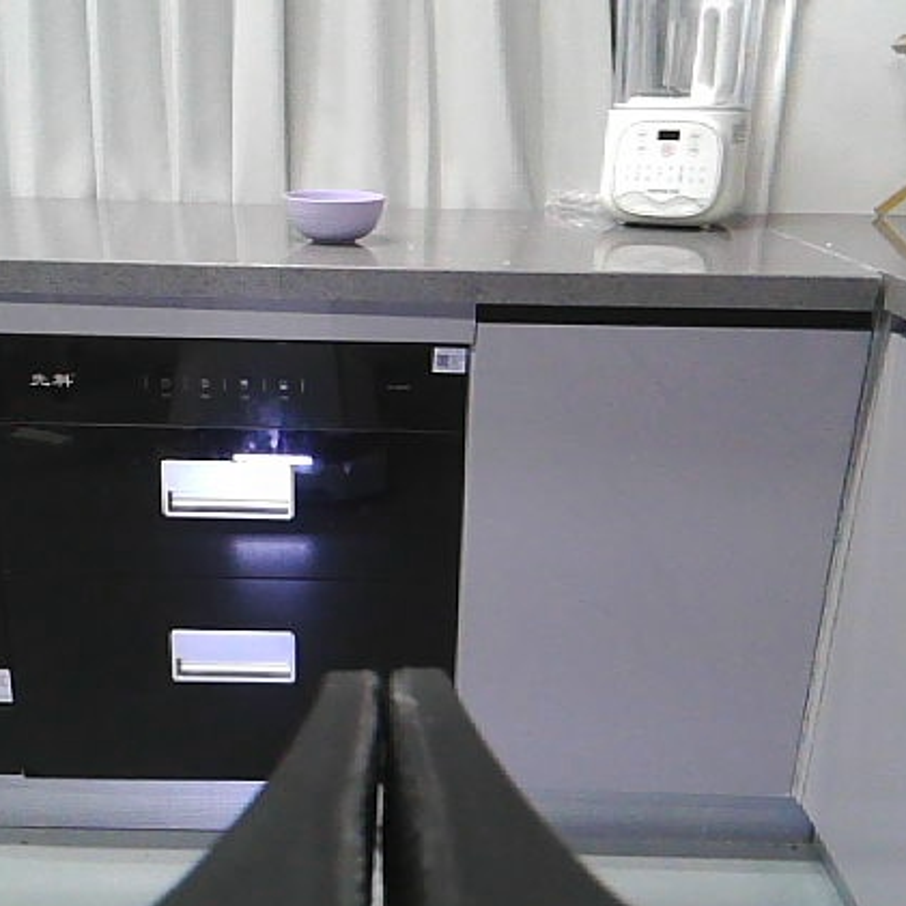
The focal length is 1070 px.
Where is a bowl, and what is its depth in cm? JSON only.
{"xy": [330, 216], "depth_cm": 132.1}
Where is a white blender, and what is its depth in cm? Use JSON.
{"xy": [683, 52], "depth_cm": 158.1}
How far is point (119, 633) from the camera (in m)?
1.401
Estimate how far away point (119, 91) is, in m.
1.748
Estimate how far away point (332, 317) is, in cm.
124.0
